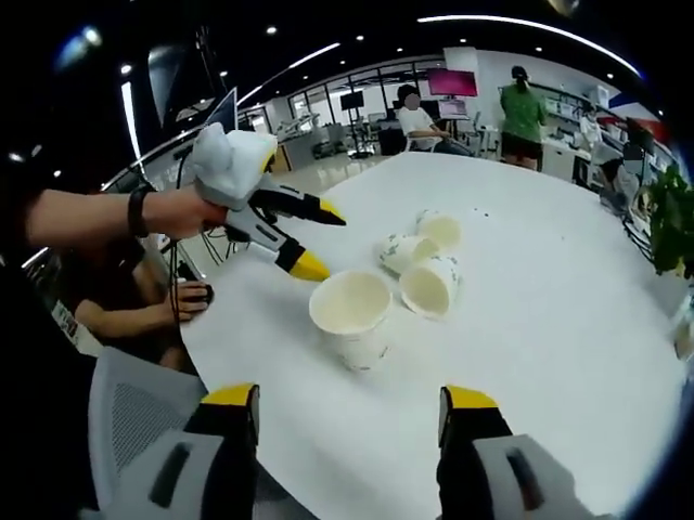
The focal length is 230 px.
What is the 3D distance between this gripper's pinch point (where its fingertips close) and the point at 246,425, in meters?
0.08

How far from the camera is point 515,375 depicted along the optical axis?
192mm

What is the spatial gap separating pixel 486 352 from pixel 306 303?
0.870 feet

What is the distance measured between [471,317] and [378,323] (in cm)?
16.2

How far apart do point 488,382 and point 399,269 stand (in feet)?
0.65

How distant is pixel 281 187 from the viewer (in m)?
0.26

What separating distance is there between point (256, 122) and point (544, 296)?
690.8cm

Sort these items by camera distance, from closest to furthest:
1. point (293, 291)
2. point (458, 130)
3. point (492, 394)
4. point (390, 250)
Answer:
point (492, 394)
point (390, 250)
point (293, 291)
point (458, 130)

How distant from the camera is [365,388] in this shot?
0.23 metres

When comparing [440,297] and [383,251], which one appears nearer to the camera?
[440,297]

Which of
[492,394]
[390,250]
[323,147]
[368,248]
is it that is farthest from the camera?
[323,147]

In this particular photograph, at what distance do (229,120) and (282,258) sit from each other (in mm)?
437

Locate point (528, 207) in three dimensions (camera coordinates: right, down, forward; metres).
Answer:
(0.485, -0.193, 0.451)

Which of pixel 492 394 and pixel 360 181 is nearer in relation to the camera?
pixel 492 394

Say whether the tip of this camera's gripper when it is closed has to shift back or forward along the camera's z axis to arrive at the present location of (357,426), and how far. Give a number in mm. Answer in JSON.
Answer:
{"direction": "forward", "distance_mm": 72}

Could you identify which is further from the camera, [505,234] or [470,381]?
[505,234]

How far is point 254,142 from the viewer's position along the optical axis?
170 mm

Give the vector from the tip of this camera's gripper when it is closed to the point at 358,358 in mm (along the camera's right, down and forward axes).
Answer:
(-2, 19, 79)

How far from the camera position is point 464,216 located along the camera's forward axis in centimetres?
45.9

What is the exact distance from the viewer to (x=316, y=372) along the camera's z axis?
0.848ft

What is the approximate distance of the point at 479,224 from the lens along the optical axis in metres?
0.42

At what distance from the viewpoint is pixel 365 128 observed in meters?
4.10

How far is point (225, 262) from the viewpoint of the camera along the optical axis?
528 millimetres

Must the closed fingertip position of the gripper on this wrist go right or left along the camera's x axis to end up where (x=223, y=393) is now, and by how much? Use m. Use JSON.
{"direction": "left", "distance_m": 0.070}

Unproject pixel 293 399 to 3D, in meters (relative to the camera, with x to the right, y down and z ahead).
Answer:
(-0.064, 0.140, 0.235)

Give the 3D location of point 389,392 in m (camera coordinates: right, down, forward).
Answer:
(0.045, 0.122, 0.222)

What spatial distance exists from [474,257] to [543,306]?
0.495 ft
